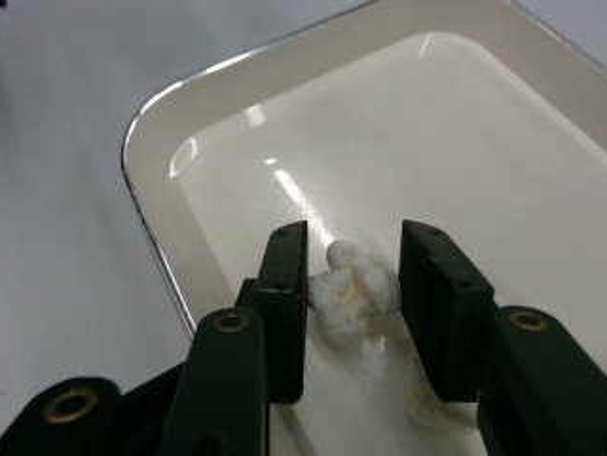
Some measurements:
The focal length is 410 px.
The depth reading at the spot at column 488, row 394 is 65 mm.
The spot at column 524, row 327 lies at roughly 63 mm from the camera.
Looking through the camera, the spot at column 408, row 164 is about 138 mm away.
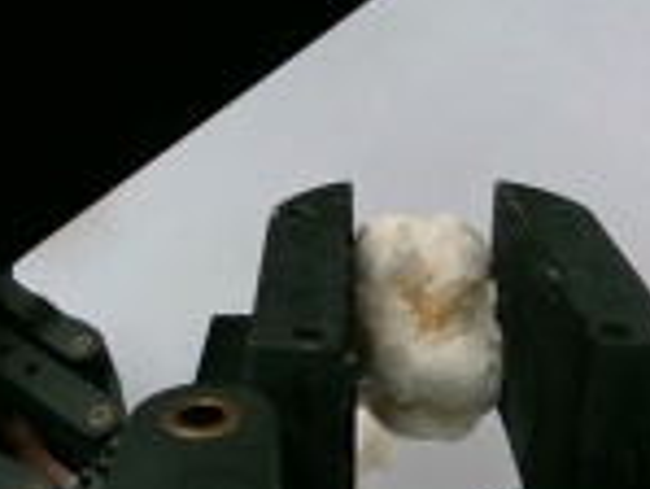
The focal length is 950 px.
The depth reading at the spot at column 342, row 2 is 1193 mm.
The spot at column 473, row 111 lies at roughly 386 mm from the camera.
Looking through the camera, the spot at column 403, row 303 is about 96 mm away.
